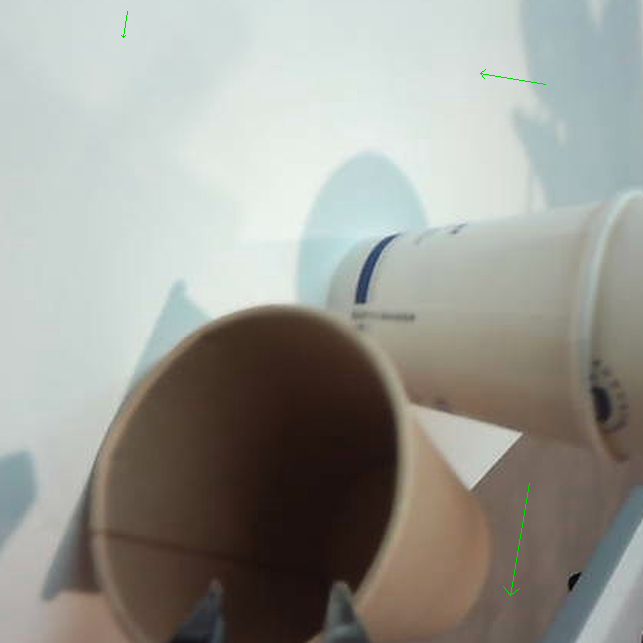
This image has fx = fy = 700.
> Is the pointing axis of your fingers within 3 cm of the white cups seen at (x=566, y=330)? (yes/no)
No.
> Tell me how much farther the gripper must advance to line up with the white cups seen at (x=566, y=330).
8.2 cm.
